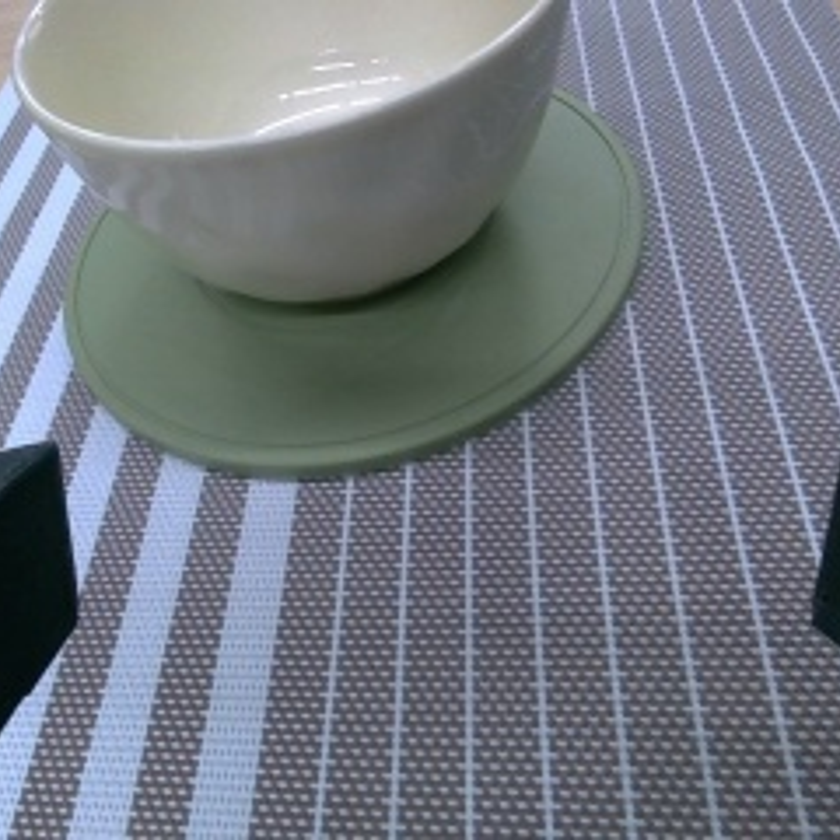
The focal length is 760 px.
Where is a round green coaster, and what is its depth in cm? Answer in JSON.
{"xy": [274, 390], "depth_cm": 18.0}
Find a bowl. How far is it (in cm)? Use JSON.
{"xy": [302, 131], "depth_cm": 12.4}
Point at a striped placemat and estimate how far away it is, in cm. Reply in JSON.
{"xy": [481, 638], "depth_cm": 14.2}
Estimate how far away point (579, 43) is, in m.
0.25
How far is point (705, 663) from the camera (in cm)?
13.2
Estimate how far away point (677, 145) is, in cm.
21.2
